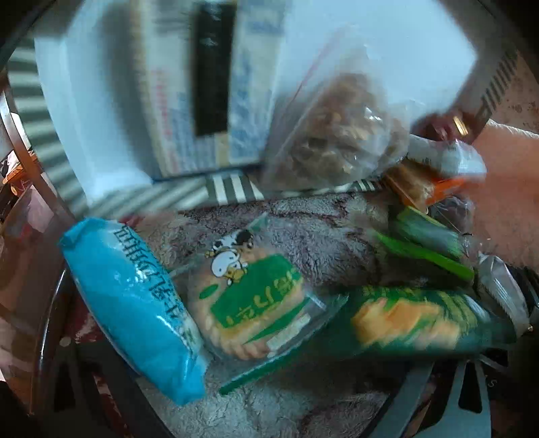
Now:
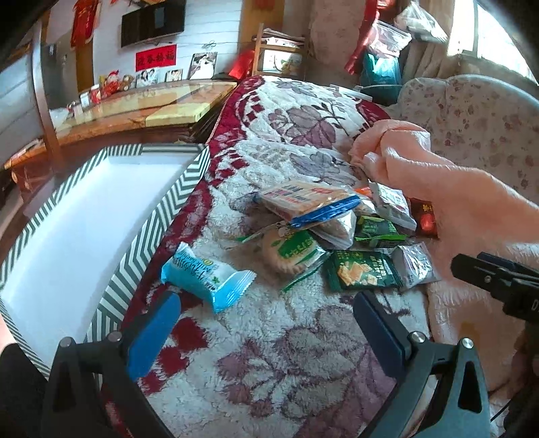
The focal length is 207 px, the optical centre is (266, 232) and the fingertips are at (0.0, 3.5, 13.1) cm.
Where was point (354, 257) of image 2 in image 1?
[400, 294]
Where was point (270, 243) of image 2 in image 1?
[198, 290]
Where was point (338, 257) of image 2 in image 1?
[363, 293]
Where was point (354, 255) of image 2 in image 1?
[400, 291]
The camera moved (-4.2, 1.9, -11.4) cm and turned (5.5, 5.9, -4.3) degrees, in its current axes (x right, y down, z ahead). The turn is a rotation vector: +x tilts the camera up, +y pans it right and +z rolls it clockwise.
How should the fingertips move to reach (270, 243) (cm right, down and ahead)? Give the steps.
In image 1: (198, 290)
Lens distortion: small
Corrected for the turn = (198, 290) rotated by (-5.5, -5.9, 4.3) degrees = (165, 309)
Parallax in x = 165 - 270 = -105 px
Pixels from centre = 165 - 266 = -101 px
Depth = (focal length · move right - pixels from centre · move ahead) / parallax = (207 · (-4.2) - (-101) · (-11.4)) / (-105) = (-869.4 - 1151.4) / (-105) = -2020.8 / (-105) = 19.2 cm
Right of the camera = (x - centre x) · depth / focal length = (270 - 266) · 19.2 / 207 = 0.4 cm
Down from the camera = (y - centre y) · depth / focal length = (243 - 232) · 19.2 / 207 = 1.0 cm
From the fingertips = (right, down, depth) - fingertips = (0.4, 1.0, 19.2) - (0.0, 3.5, 13.1) = (0.4, -2.5, 6.1) cm
Between the fingers? no
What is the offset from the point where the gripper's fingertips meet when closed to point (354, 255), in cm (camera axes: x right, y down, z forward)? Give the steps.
In image 1: (400, 291)
Lens distortion: large, but it mostly cancels out here
Corrected for the turn = (400, 291) rotated by (-5.5, -5.9, 4.3) degrees = (370, 318)
Parallax in y = 318 - 255 = 63 px
Pixels from centre = 318 - 232 = 86 px
Depth = (focal length · move down - pixels from centre · move ahead) / parallax = (207 · 1.9 - 86 · (-11.4)) / 63 = (393.3 - (-980.4)) / 63 = 1373.7 / 63 = 21.8 cm
Right of the camera ≈ 9.8 cm
Down from the camera ≈ 2.6 cm
From the fingertips = (right, down, depth) - fingertips = (9.8, 2.6, 21.8) - (0.0, 3.5, 13.1) = (9.8, -0.9, 8.7) cm
Between the fingers? no
